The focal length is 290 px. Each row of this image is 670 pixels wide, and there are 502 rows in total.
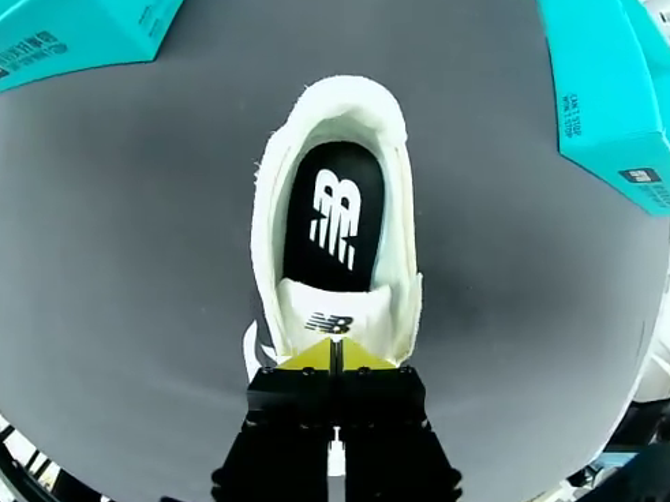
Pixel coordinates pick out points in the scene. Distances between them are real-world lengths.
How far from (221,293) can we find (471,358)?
237 millimetres

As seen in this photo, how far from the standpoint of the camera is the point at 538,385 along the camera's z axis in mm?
270

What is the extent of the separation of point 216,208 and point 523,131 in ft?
0.961

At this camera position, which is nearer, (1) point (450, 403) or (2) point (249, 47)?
(2) point (249, 47)

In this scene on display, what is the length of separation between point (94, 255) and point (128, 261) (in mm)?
44

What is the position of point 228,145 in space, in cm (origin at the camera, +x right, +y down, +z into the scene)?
(-8.2, -8.0, 19.8)

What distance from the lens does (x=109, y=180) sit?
0.617ft

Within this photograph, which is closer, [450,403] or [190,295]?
[190,295]

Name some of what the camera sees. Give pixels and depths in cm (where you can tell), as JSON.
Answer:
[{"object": "tongue", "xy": [332, 319]}, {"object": "dark insole", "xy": [340, 218], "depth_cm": 17.3}]

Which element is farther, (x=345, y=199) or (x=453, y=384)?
(x=453, y=384)

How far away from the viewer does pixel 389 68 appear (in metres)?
0.203

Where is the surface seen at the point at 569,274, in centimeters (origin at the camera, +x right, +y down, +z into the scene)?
(27.5, 3.3, 25.3)

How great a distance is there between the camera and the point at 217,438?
0.751 ft

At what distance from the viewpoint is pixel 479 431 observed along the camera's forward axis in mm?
266

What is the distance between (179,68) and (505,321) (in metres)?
0.386

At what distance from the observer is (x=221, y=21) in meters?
0.180

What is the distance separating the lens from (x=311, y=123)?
112mm

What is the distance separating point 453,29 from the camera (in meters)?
0.203
